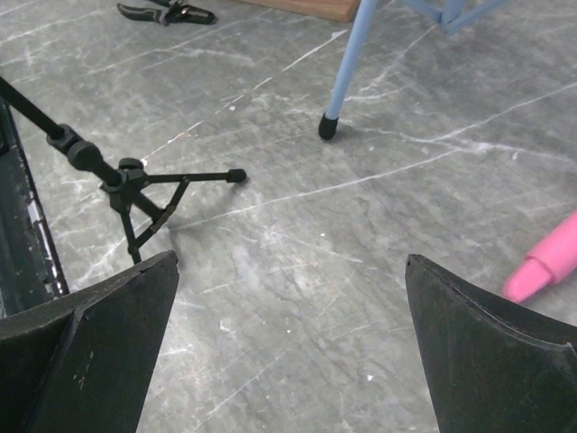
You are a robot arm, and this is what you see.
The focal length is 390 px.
The range from the camera to the point at [330, 244] is 37.6 centimeters.
The range from the camera to the point at [231, 133] is 45.9 centimeters.
Looking through the camera, the point at [113, 408] is about 10.2 centimeters away.
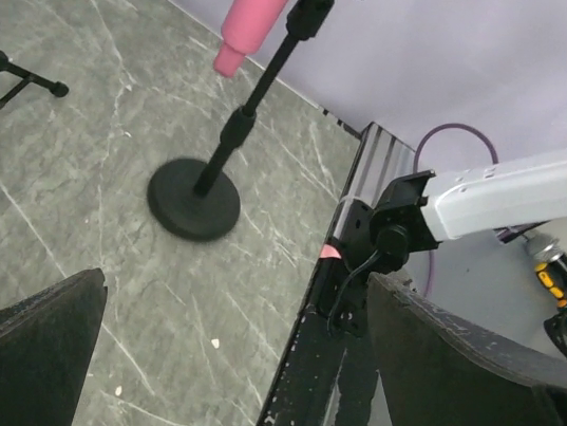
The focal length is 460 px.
The range from the camera to the point at [358, 277] is 57.4 centimeters.
The range from the camera to the point at [280, 339] is 50.1 centimeters.
Looking through the camera, the point at [0, 375] is about 8.4 centimeters away.
